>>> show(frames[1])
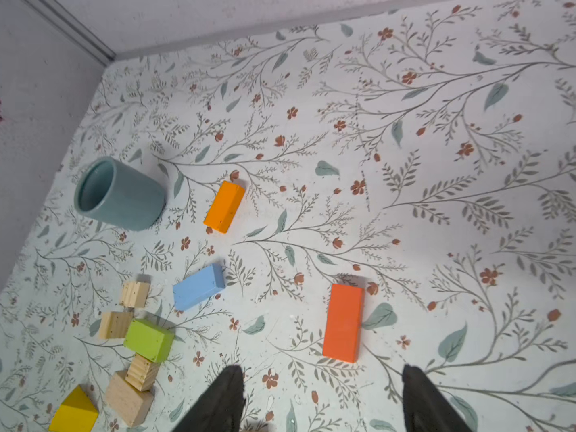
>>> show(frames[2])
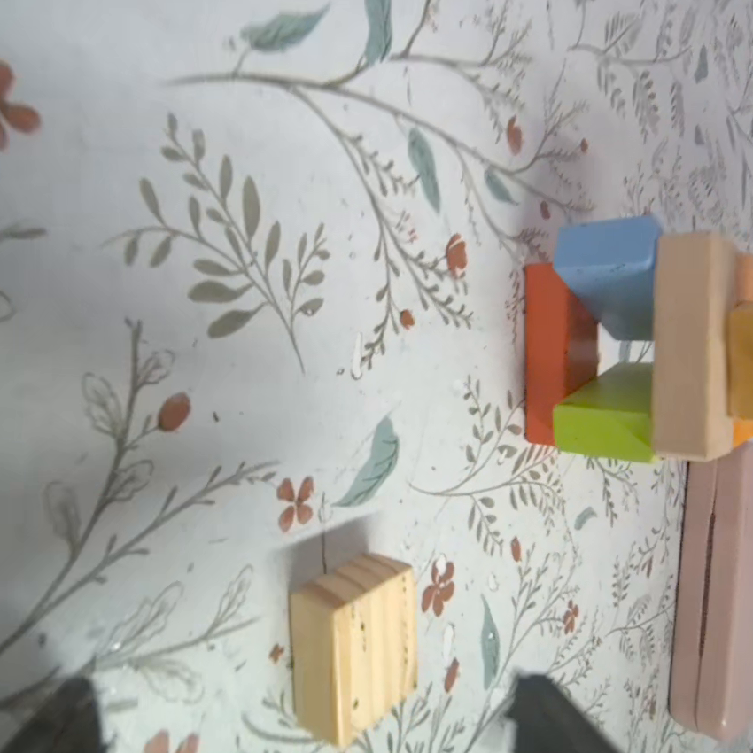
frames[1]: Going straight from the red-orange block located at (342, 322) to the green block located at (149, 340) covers 9.3 in.
